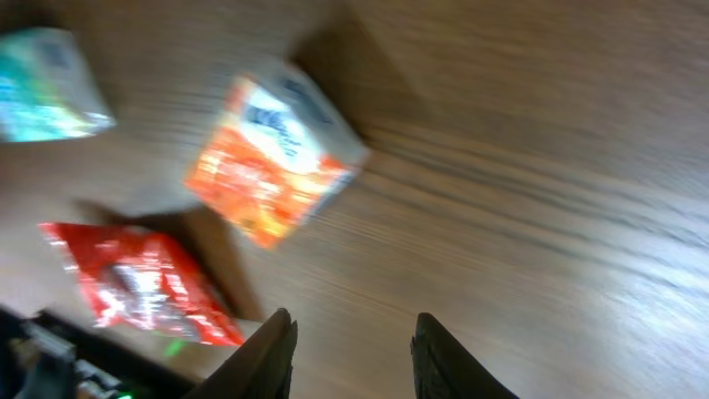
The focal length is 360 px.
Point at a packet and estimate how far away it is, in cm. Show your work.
Location: (284, 155)
Endpoints: (225, 109), (321, 205)
Size in pixels = sqrt((321 - 225)**2 + (205 - 109)**2) = 136 px
True size ~ 5.3 cm
Distance = focal length * true size / size in pixels = 360 * 5.3 / 136 = 14.0 cm
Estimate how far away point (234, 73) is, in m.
0.16
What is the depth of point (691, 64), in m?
0.10
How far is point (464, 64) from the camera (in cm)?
12.2
